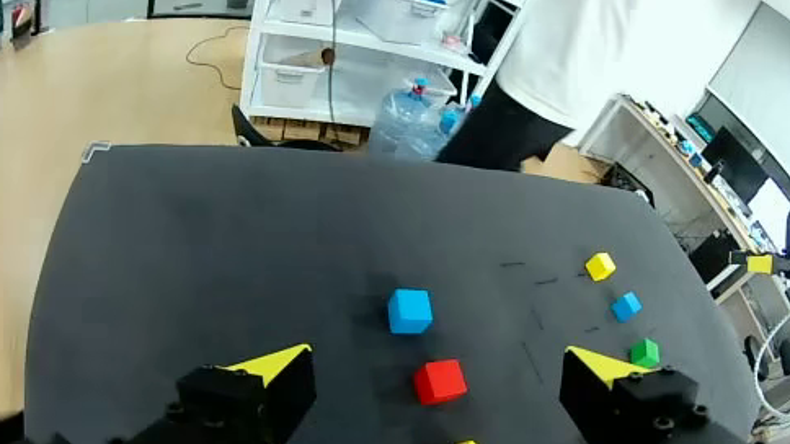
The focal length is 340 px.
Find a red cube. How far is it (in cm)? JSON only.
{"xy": [438, 381], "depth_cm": 25.1}
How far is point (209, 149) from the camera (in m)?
0.345
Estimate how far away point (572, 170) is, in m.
2.632
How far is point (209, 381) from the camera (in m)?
0.064
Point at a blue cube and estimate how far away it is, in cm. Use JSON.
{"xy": [408, 304], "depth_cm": 29.1}
